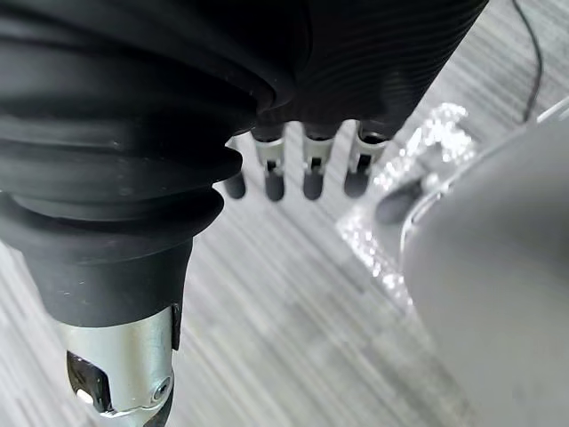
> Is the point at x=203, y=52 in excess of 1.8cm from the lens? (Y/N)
Y.
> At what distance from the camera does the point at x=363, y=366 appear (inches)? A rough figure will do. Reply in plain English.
The distance between the lens and the point at x=363, y=366 is 23in.
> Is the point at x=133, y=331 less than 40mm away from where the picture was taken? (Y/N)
N.
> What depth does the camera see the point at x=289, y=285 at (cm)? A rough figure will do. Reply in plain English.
Seen from the camera, the point at x=289, y=285 lies at a depth of 62cm.
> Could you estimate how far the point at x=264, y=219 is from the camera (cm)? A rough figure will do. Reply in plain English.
The distance between the lens and the point at x=264, y=219 is 63cm.
